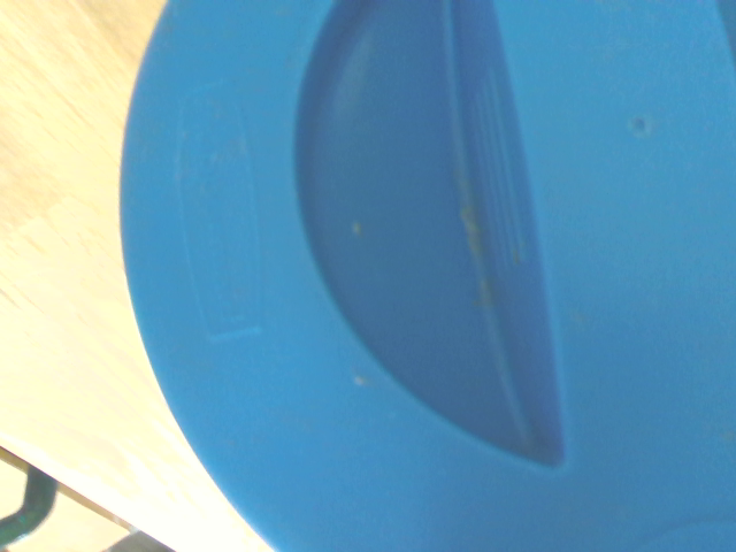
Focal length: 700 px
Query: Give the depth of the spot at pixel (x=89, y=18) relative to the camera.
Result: Around 0.299 metres.
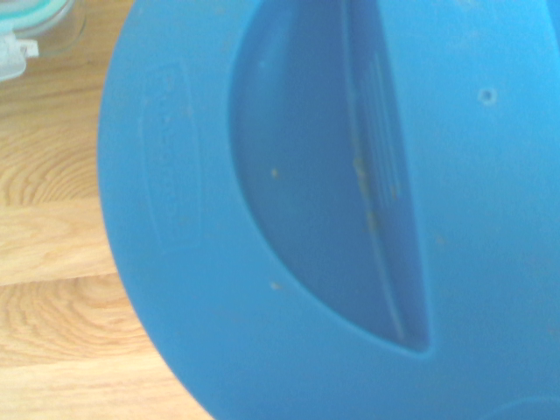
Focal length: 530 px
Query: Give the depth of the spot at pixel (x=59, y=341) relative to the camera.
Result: Around 0.326 metres.
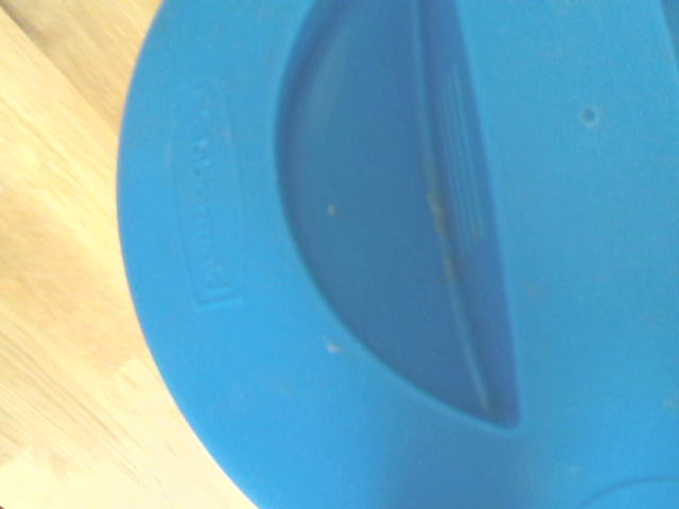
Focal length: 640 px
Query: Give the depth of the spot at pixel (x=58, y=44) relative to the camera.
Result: Around 0.319 metres.
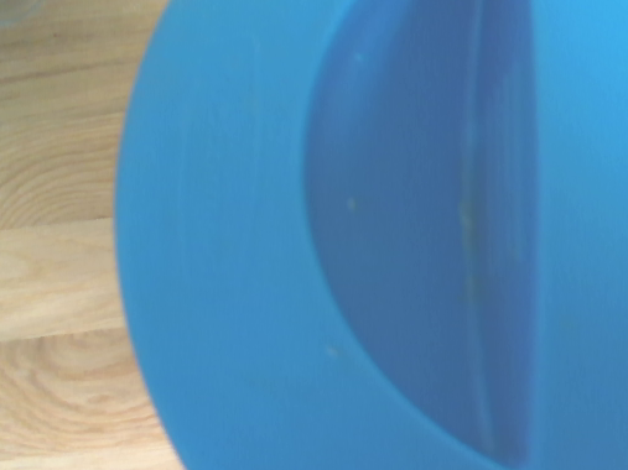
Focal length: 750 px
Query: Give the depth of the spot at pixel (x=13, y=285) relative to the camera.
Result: Around 0.336 metres.
